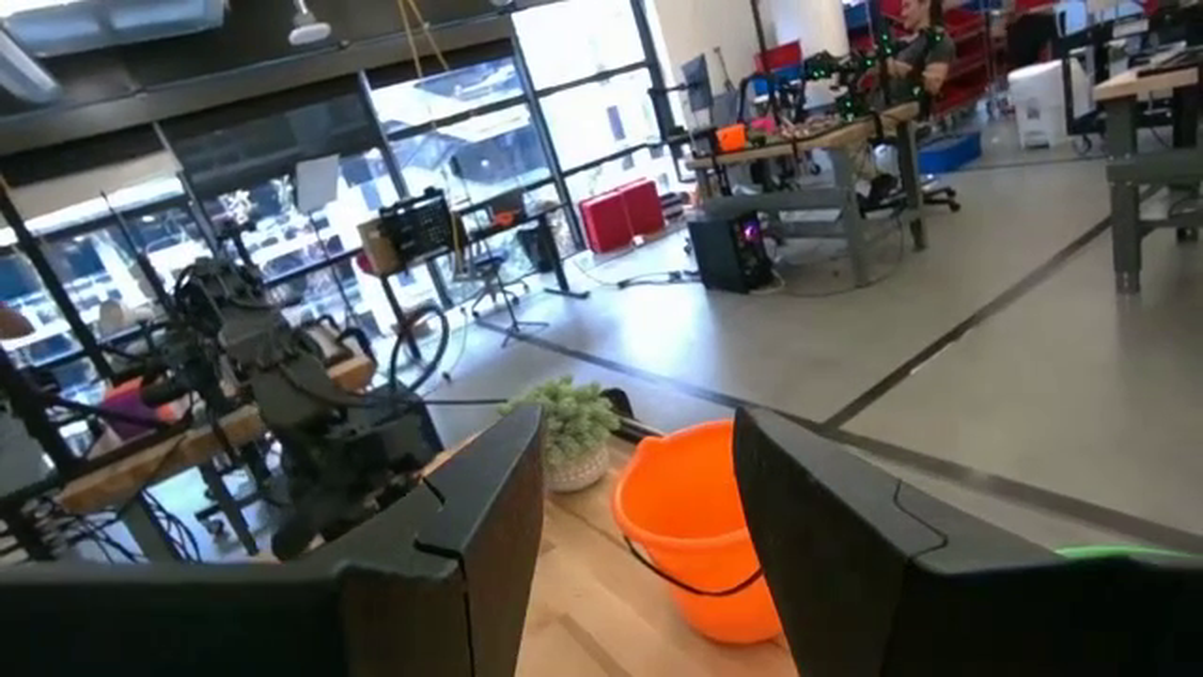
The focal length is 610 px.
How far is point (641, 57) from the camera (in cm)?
557.0
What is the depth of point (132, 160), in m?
4.010
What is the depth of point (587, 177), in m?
5.462
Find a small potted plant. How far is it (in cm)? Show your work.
Pixel: (578, 412)
Edges: (542, 386), (600, 479)
Size in the image = sqrt((600 - 542)^2 + (479 - 386)^2) = 110 px
Actual size ≈ 13.8 cm
Distance from the camera = focal length * actual size / size in the image = 610 * 13.8 / 110 = 76.5 cm
